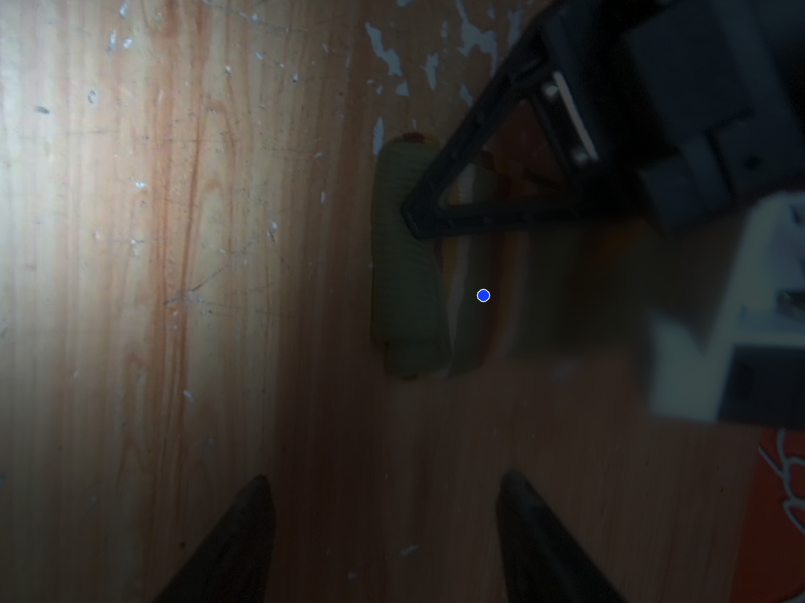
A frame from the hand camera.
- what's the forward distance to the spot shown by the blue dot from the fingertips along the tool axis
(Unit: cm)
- Approximately 10.9 centimetres
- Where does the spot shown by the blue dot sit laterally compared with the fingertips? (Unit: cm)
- 5.1 centimetres to the right
